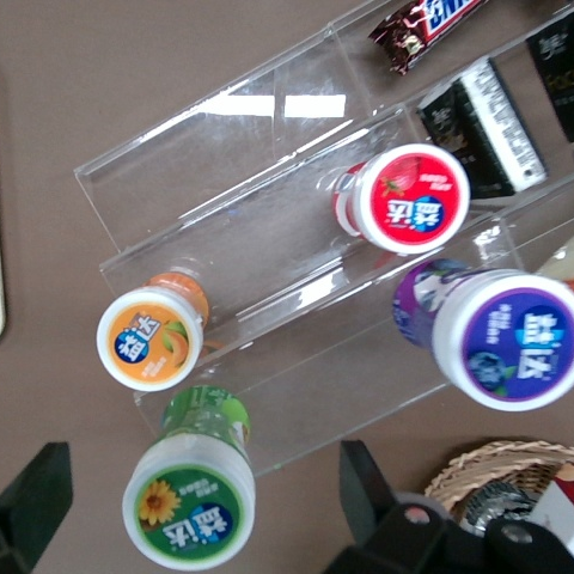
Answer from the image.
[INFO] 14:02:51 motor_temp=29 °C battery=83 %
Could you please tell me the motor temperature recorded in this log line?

The recorded motor temperature is 29 °C.

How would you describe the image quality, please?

Slightly soft and grainy, with some glare

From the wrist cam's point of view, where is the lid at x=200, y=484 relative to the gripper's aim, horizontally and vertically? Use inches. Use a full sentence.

The planar move that aligns the end effector with the lid at x=200, y=484 is 0.2in left and 1.2in down.

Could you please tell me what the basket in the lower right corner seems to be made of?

It seems to be made of a woven natural material, such as wicker.

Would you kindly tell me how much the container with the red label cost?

I'm sorry, but the photo doesn't show what it cost, so I can't tell.

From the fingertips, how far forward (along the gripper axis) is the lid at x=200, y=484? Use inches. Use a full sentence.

For the fingertips to be even with the lid at x=200, y=484, the arm must advance 1.1in.

